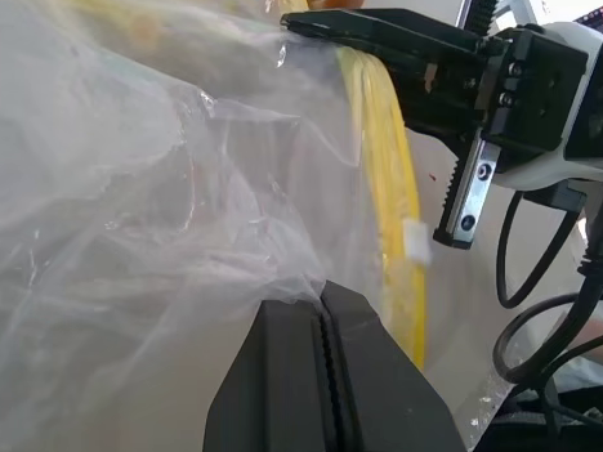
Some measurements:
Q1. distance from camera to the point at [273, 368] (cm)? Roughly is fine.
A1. Approximately 7 cm.

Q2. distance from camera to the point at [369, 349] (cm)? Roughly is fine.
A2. Approximately 7 cm.

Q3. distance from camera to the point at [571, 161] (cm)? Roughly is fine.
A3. Approximately 19 cm.

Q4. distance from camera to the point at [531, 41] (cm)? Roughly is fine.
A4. Approximately 19 cm.

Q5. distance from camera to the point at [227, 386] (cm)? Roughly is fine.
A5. Approximately 7 cm.

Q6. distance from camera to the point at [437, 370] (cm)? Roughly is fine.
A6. Approximately 24 cm.

